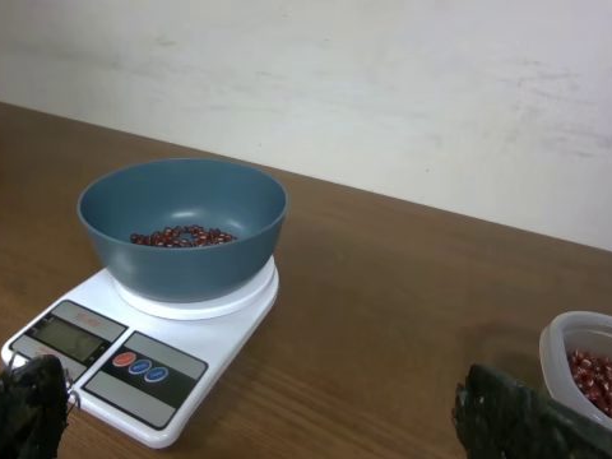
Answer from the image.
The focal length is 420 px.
the scale located at (145, 351) distance from fingertips: 23.0 centimeters
remaining end effector advance to the bowl located at (211, 193): 32.0 centimeters
the bowl located at (211, 193) lateral side relative to the gripper: Left
